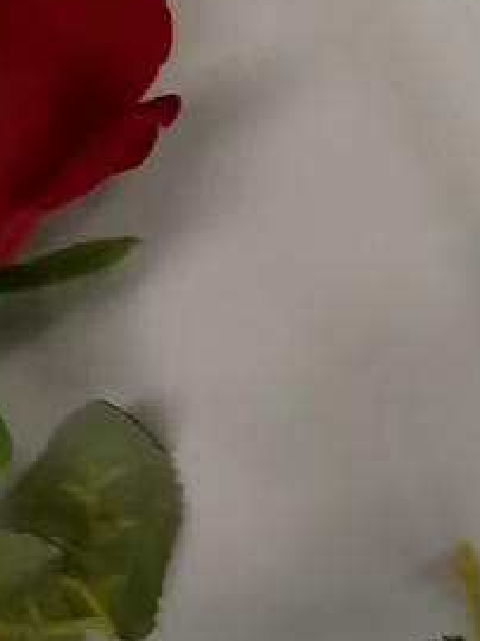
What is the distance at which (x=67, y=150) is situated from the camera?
0.119 m

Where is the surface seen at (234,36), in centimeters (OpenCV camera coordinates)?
(-0.1, -4.9, 15.7)

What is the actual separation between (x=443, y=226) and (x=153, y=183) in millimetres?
54

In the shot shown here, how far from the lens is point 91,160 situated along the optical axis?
0.389 ft

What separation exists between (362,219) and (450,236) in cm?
1.7

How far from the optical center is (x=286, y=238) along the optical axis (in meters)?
0.168

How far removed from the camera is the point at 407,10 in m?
0.161

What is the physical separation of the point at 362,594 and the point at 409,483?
0.024m

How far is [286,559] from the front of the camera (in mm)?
183

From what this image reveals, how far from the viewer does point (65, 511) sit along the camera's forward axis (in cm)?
16.8

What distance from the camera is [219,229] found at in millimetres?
165

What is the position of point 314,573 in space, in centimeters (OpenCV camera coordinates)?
(1.4, 4.8, 18.5)

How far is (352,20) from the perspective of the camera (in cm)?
16.0

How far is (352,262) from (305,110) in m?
0.029

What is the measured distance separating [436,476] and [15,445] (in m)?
0.079

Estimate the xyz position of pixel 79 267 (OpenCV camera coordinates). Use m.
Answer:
(-0.027, -0.009, 0.158)

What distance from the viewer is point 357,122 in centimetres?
16.4
